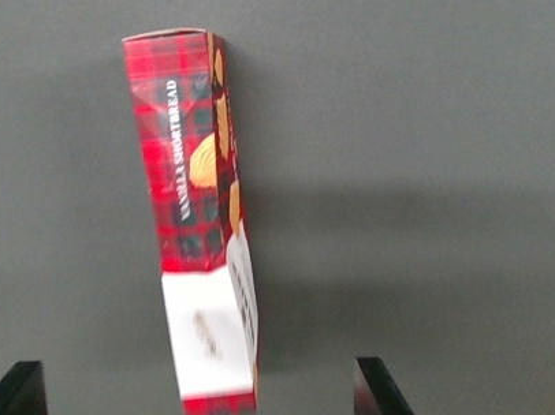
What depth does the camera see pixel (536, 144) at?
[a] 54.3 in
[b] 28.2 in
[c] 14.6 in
[c]
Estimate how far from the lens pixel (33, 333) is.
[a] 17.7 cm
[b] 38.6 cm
[b]
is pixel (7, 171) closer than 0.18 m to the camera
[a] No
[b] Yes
[a]
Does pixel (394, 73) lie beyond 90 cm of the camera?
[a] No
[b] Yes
[a]
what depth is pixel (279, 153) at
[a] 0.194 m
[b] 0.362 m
[b]
